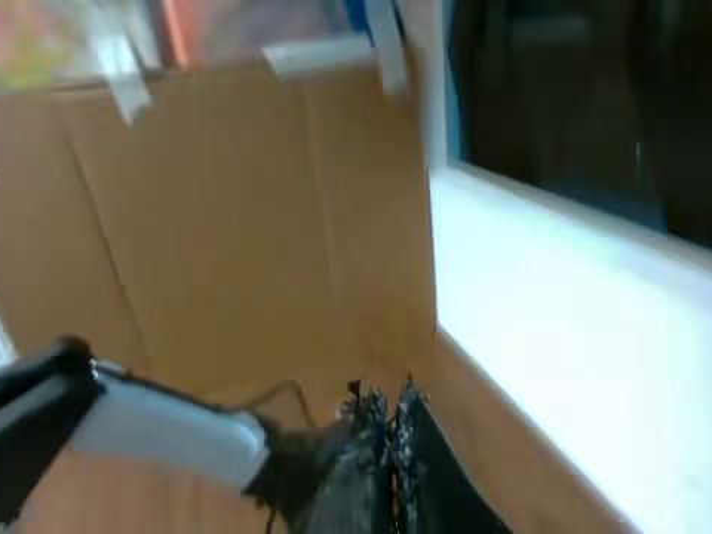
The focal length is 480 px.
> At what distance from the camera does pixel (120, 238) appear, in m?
~0.858 meters.
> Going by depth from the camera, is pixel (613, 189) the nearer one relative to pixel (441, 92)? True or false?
True.
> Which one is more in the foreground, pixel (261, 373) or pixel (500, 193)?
Pixel (500, 193).
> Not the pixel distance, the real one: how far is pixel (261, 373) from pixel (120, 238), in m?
~0.383 meters.
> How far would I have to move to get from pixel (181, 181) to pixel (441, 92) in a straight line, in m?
~0.497 meters.
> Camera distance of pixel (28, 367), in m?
~0.387 meters.
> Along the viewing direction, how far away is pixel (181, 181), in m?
~0.854 meters.
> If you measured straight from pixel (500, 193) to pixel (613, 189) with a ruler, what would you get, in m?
~0.207 meters.
